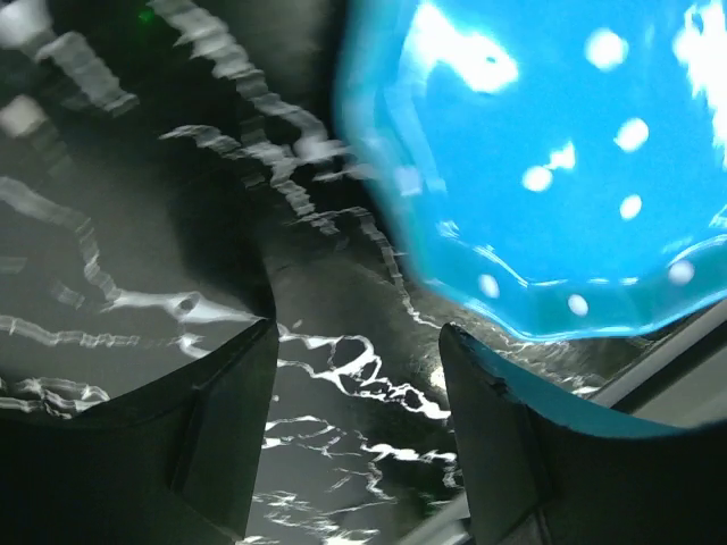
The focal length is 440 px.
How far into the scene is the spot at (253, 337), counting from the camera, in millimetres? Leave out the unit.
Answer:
123
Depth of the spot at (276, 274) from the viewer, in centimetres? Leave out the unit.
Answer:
14.5
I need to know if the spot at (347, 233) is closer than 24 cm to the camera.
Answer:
yes
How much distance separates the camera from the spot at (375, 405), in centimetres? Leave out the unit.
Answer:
19.6
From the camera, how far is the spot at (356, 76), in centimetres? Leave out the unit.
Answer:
11.4
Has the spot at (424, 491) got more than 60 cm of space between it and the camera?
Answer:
no
